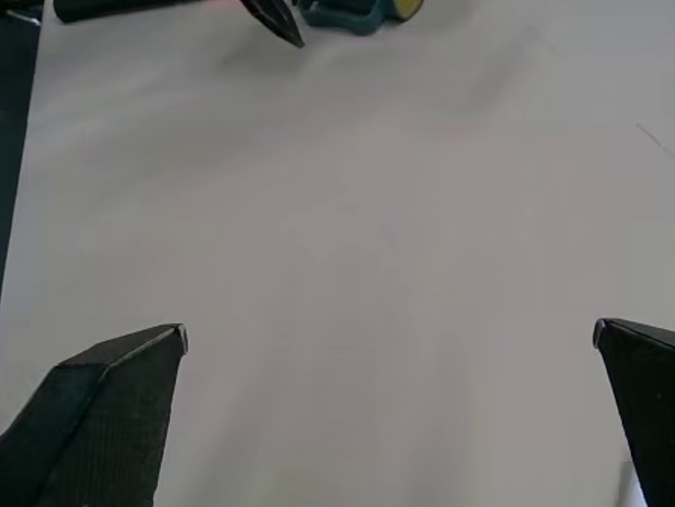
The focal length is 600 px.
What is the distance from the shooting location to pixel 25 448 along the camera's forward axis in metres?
0.062

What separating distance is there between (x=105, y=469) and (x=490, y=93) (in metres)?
0.403

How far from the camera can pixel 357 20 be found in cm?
48.2

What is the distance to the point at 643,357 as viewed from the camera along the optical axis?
84 mm

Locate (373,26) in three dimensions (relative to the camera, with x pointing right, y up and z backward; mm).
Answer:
(29, 180, -486)

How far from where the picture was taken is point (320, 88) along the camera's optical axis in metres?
0.437

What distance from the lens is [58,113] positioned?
435mm

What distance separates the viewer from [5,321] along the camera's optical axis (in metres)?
0.294

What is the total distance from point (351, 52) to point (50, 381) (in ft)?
1.437

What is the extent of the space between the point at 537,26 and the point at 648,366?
18.91 inches

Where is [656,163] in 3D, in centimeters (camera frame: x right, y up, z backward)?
(19.2, 5.5, -35.3)

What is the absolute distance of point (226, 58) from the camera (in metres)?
0.476

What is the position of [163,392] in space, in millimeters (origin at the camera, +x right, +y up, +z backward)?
(-27, -22, -93)

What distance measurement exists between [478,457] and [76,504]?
187mm

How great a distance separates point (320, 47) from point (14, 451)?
458 mm

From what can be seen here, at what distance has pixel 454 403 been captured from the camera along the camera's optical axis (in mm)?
241

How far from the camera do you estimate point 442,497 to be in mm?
213

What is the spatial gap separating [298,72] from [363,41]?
6.7 cm
